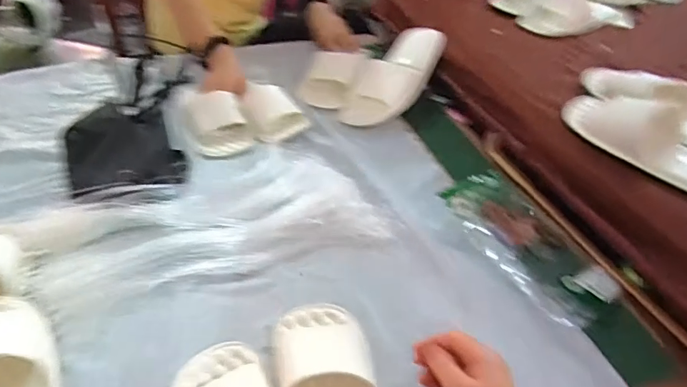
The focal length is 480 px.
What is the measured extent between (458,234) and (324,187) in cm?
19.8

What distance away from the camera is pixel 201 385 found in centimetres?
47.1

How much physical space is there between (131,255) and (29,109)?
467mm

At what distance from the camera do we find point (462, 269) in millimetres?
579

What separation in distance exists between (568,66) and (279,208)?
54.6cm

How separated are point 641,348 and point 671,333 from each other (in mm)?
44

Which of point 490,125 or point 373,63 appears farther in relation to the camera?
point 373,63

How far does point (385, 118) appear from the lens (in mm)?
814

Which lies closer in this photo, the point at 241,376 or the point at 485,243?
the point at 241,376

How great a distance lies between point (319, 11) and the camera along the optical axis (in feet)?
3.403

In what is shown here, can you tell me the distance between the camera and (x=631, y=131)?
0.589 metres

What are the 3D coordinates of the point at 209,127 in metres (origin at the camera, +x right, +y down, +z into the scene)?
(-0.226, -0.111, 0.805)

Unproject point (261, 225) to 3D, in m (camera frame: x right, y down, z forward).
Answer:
(-0.111, 0.043, 0.646)

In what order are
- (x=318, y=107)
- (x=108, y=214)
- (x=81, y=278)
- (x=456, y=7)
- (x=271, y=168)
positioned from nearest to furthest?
(x=81, y=278), (x=108, y=214), (x=271, y=168), (x=318, y=107), (x=456, y=7)

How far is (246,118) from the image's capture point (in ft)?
2.692

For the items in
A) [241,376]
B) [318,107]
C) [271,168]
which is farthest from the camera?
[318,107]

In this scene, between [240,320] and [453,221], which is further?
[453,221]

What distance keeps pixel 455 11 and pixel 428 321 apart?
28.00 inches

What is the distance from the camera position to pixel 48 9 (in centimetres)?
117.4

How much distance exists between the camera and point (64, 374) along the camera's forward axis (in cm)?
48.2

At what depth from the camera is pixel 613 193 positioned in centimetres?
60.7

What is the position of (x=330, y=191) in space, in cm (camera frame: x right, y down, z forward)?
(-1.9, -0.3, 67.7)

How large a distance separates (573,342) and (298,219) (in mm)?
360
